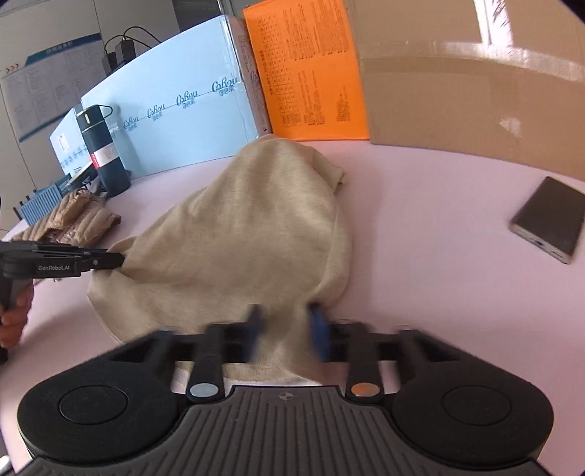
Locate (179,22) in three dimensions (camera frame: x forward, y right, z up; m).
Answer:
(2.453, -1.398, 2.740)

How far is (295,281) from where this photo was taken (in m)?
0.174

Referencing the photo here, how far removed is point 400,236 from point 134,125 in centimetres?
59.9

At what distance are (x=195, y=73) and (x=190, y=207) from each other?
1.081 feet

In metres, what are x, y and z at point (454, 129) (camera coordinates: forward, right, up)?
(0.320, 0.230, 0.154)

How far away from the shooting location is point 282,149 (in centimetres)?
28.5

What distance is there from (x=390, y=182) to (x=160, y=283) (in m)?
0.260

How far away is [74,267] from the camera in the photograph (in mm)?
187

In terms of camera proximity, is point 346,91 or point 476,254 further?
point 346,91

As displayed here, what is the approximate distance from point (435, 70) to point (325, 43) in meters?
0.184

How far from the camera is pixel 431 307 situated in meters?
0.154

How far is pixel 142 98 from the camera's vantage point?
474mm

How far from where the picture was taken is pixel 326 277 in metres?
0.169

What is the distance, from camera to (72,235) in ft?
1.133

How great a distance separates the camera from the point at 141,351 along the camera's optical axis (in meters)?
0.072

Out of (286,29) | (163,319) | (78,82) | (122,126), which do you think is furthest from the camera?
(78,82)

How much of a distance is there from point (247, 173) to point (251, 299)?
14.7 cm

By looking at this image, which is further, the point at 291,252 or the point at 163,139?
the point at 163,139

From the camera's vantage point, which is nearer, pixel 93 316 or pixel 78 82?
pixel 93 316

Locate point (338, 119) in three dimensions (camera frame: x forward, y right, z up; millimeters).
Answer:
(440, 80, 205)

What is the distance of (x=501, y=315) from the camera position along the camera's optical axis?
132 millimetres

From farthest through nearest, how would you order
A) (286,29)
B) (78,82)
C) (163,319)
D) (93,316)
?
(78,82), (286,29), (93,316), (163,319)

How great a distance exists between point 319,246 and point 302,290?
0.138 feet
